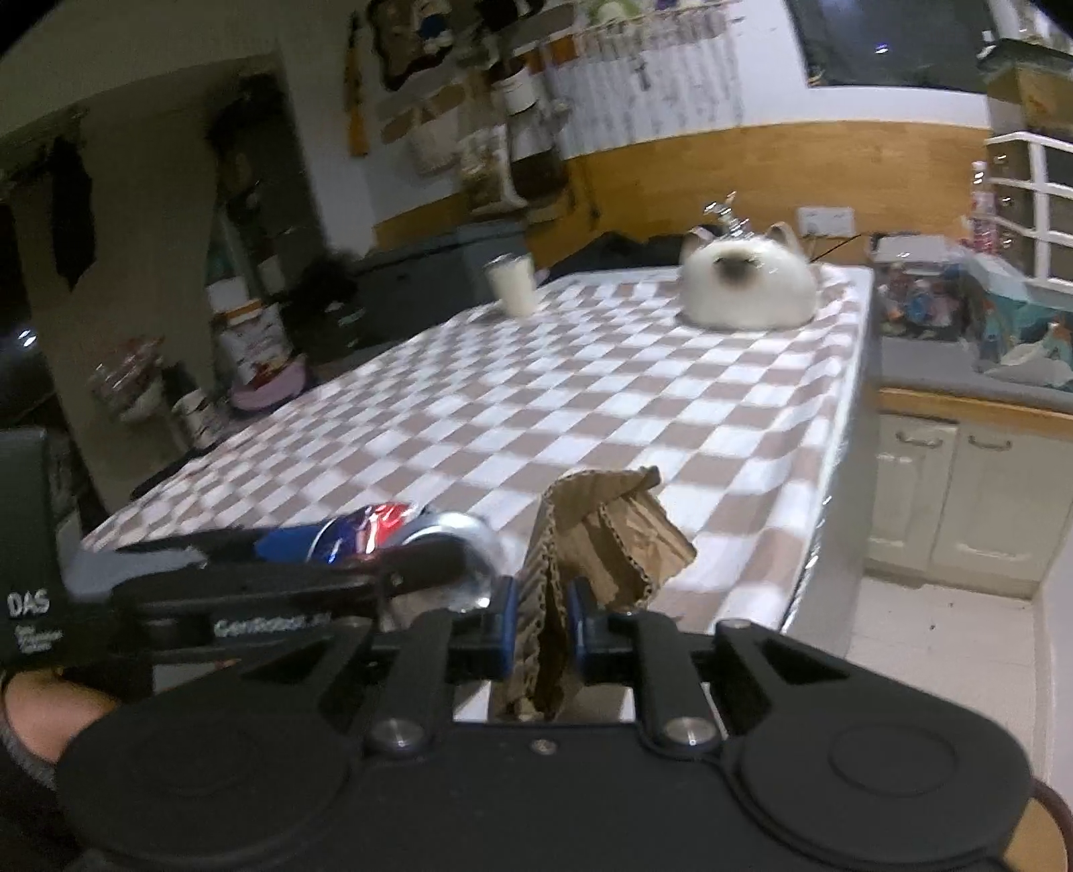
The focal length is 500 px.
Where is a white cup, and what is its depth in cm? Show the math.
Position in the image: (508, 274)
Endpoints: (492, 288), (535, 283)
Span in the image = sqrt((535 - 492)^2 + (288 - 283)^2) = 43 px
Physical span: about 7.1 cm
Depth = focal length * physical span / span in the image = 500 * 7.1 / 43 = 82.6 cm
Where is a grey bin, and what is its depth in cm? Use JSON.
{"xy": [422, 283], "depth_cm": 170.9}
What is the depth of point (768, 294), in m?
0.488
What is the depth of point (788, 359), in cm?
42.7
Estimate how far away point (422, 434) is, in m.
0.472
